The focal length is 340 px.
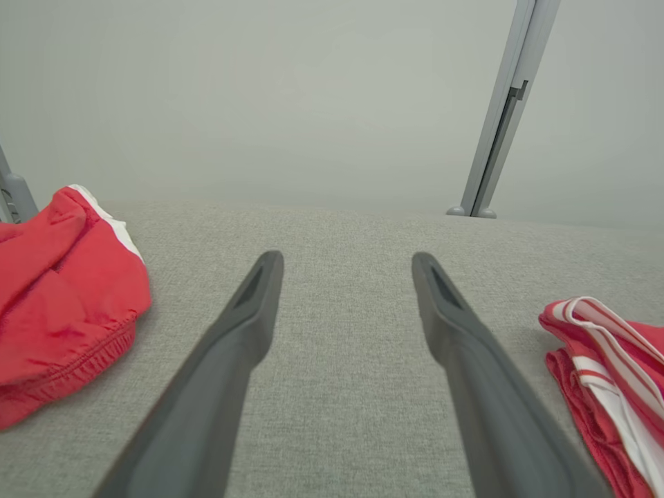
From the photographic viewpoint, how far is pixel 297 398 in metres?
0.206

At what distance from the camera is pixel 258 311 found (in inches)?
3.20

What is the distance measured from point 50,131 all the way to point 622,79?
1.087m

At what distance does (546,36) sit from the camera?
528 mm

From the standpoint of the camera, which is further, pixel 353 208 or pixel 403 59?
pixel 353 208

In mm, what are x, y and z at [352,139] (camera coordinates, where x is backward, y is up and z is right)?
(-655, 213, 40)

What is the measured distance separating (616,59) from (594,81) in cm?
4.8

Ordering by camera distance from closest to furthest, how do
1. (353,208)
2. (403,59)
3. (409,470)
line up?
1. (409,470)
2. (403,59)
3. (353,208)

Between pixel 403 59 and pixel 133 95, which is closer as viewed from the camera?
pixel 403 59

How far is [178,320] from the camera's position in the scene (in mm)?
255

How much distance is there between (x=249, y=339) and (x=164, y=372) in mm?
175

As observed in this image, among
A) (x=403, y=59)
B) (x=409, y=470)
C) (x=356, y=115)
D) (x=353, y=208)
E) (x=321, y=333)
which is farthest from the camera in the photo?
(x=353, y=208)

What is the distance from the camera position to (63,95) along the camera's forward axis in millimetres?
644

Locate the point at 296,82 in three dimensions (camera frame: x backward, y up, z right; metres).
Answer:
(-0.604, 0.297, -0.063)

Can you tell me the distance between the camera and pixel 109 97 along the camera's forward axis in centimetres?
64.2

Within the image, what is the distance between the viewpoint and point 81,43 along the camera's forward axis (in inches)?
23.27

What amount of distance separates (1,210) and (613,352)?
114.7 cm

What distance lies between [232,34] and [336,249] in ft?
1.517

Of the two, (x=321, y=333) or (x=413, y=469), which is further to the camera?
(x=321, y=333)

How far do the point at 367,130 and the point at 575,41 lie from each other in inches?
15.18

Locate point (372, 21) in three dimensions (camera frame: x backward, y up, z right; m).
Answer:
(-0.541, 0.374, 0.066)

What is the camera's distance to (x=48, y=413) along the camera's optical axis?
0.651 feet

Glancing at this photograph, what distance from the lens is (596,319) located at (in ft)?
0.646
